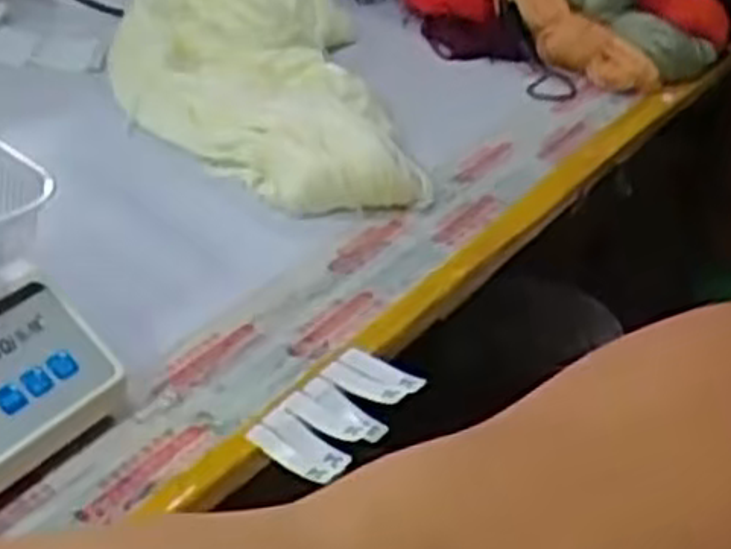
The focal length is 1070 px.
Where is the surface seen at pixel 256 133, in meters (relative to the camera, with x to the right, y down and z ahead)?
(-0.075, -0.097, 0.729)

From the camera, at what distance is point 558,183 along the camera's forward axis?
78.9 cm

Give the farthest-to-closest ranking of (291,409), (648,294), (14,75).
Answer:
(648,294) > (14,75) > (291,409)

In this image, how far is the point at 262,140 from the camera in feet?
2.382

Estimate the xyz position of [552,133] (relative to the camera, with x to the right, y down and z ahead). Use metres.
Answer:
(0.144, -0.110, 0.844)

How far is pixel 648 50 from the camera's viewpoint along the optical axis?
3.038 ft

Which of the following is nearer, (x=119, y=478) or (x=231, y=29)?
(x=119, y=478)

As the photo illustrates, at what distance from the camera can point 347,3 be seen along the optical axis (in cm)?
96.7

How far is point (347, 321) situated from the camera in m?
0.617

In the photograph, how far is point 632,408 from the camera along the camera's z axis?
299mm

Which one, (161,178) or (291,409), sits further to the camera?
(161,178)

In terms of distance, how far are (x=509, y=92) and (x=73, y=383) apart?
0.524 meters

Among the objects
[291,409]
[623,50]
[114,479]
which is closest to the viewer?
[114,479]

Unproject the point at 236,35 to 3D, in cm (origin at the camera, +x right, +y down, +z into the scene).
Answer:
(-10.3, -19.0, 84.1)

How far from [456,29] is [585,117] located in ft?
0.529

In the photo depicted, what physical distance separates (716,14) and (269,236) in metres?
0.507

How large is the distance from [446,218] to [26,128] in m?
0.307

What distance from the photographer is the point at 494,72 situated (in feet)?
3.040

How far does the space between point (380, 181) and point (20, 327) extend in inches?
11.38

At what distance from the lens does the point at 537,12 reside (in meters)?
0.949

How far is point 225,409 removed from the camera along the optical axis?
0.550 m

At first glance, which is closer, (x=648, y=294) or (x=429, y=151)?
(x=429, y=151)

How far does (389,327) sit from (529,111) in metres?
0.324
